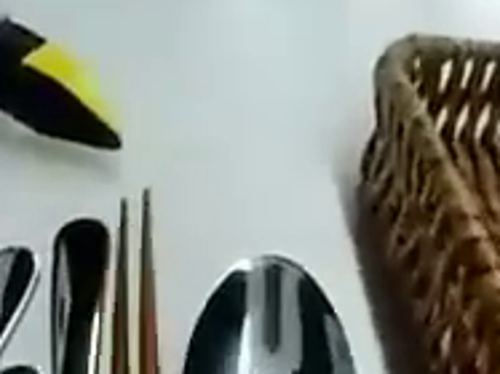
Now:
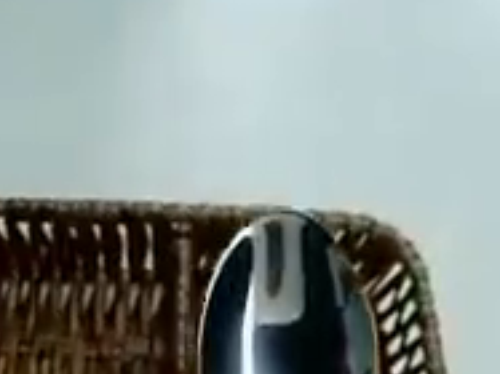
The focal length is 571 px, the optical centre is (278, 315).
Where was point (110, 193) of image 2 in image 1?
out of view
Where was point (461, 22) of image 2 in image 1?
out of view
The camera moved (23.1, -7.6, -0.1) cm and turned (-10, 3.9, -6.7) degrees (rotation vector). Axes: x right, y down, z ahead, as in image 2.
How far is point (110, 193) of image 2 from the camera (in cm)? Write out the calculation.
Same point in image 1: out of view, so can't triangulate
Depth by eye: about 25.1 cm
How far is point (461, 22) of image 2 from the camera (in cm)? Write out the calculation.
Same point in image 1: out of view, so can't triangulate
Depth by eye: about 36.9 cm
